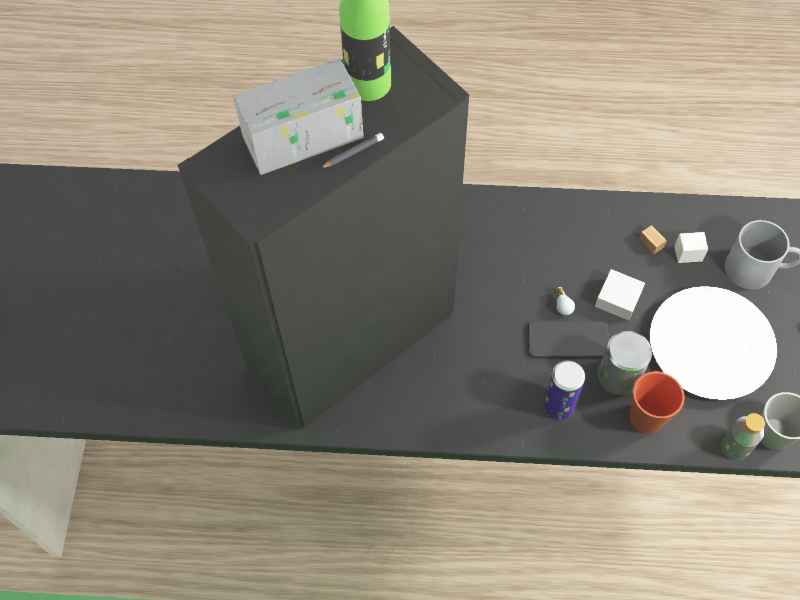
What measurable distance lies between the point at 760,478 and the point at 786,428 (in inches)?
36.44

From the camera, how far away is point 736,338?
1.869 metres

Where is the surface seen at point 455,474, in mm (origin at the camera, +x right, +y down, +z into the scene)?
(140, 441, 2664)

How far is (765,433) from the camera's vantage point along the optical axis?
174.0 centimetres

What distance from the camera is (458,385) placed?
1.837 metres

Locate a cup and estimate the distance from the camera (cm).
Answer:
[655,401], 180.1 cm

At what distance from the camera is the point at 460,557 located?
2.565 meters

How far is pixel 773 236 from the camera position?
189.3 cm

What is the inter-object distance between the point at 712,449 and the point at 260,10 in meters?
2.235

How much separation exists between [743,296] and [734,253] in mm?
86

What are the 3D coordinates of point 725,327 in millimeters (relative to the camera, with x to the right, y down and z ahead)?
(581, 49, 1880)

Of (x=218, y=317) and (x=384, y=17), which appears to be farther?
(x=218, y=317)

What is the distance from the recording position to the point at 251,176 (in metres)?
1.309

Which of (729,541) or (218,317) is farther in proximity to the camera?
(729,541)

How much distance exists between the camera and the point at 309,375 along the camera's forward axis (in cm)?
165.7

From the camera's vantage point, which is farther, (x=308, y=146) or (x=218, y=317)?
(x=218, y=317)

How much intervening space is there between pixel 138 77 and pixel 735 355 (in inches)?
84.59

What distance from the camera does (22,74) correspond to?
129.42 inches
